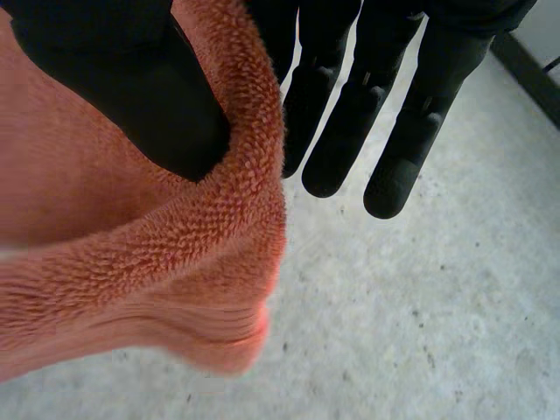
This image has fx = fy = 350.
Query: Estimate the distance that separates point (x=545, y=332) and point (x=506, y=77). Use centimetres.
Result: approximately 83.4 cm
Query: Estimate the distance that separates point (x=98, y=384) and point (x=435, y=264). Use centimetres.
Result: approximately 61.4 cm
Query: Estimate the distance that separates point (x=318, y=387) and point (x=289, y=338). Use centimetres.
Result: approximately 8.2 cm
Query: is point (x=98, y=384) closer than 100 cm to the camera
Result: yes
Query: Out of point (x=506, y=77) and point (x=430, y=309), which is closer in?
Result: point (x=430, y=309)
Query: Point (x=545, y=332) closer than point (x=289, y=338)?
Result: no
Query: i need the depth for point (x=318, y=387)
Use centimetres.
Result: approximately 51.6 cm
Query: What's the camera's distance to point (x=435, y=264) in centimetres?
Result: approximately 69.5 cm
